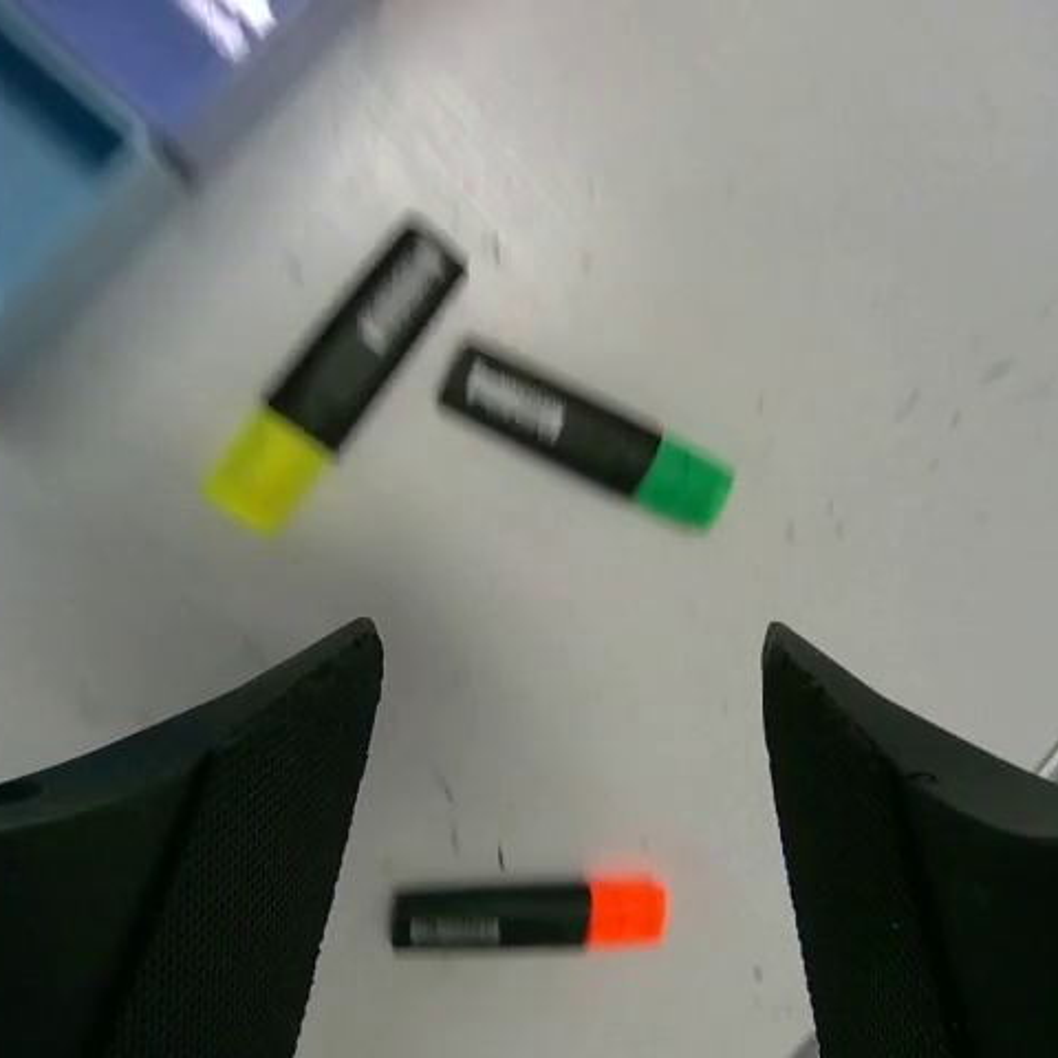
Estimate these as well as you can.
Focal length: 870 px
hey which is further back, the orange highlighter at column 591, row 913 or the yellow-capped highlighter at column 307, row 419 the orange highlighter
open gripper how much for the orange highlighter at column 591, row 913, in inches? about 1 inch
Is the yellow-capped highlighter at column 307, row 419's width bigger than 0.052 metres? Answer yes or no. no
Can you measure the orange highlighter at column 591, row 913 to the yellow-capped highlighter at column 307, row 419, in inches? about 8 inches
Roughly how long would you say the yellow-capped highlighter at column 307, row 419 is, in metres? about 0.10 metres
